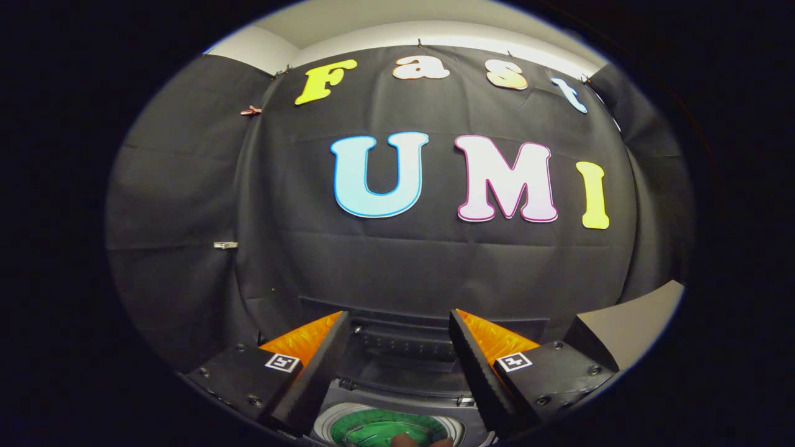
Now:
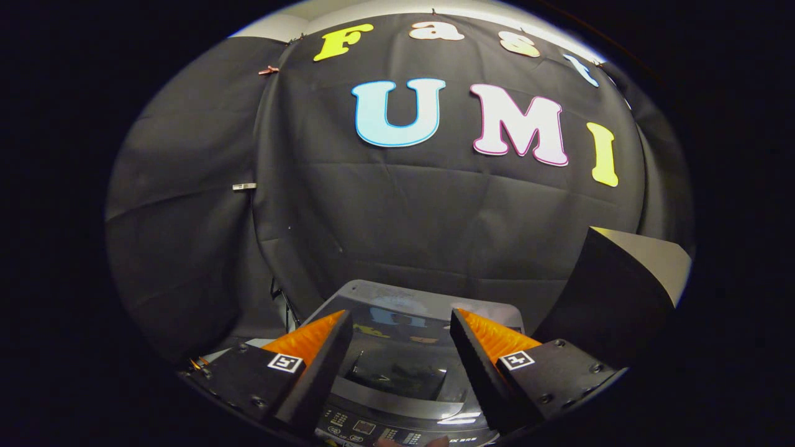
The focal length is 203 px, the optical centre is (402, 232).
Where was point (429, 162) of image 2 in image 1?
[412, 234]
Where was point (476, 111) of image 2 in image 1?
[460, 170]
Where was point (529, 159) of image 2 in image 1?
[517, 220]
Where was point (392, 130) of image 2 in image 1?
[372, 198]
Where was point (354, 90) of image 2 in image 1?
[333, 147]
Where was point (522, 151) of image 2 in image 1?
[509, 213]
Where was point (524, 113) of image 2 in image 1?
[511, 166]
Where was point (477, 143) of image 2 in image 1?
[462, 209]
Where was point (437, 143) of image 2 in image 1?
[420, 212]
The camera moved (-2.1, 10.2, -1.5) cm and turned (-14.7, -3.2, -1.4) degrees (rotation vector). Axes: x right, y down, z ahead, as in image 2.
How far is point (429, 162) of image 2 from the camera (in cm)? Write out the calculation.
Match in image 1: (412, 234)
Lens distortion: too large to triangulate
Depth by eye ≈ 60.9 cm
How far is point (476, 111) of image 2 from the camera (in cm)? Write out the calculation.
Match in image 1: (460, 170)
Lens distortion: too large to triangulate
Depth by eye ≈ 52.5 cm
